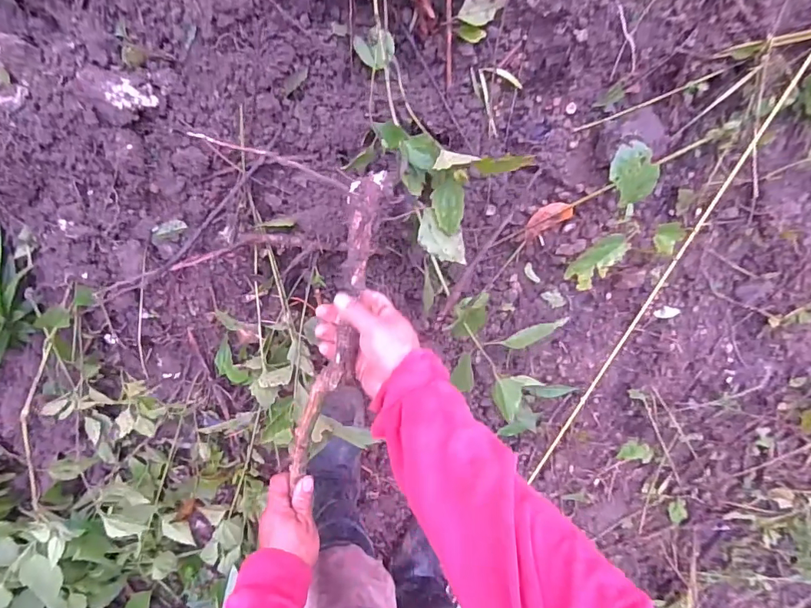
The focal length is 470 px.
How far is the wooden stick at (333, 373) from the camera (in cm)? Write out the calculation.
Opposite edges: (371, 174), (302, 474)
True size ≈ 35.0 cm
Size in pixels = sqrt((371 - 302)^2 + (474 - 174)^2) = 308 px
Depth = focal length * true size / size in pixels = 470 * 35.0 / 308 = 53.4 cm
